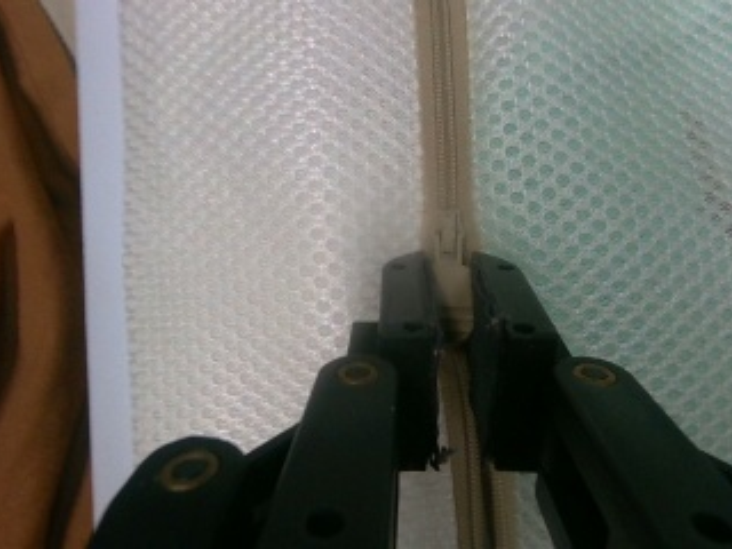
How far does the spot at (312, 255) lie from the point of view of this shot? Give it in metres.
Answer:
Somewhere near 0.127 metres.
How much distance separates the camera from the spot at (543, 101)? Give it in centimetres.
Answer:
Its depth is about 12.1 centimetres.
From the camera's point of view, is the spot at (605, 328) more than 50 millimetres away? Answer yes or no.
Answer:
yes
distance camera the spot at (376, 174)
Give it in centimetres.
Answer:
Around 11.5 centimetres.
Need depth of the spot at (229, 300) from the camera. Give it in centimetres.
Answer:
I'd say 13.0 centimetres.
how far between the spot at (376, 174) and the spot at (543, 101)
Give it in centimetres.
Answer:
I get 4.7 centimetres.
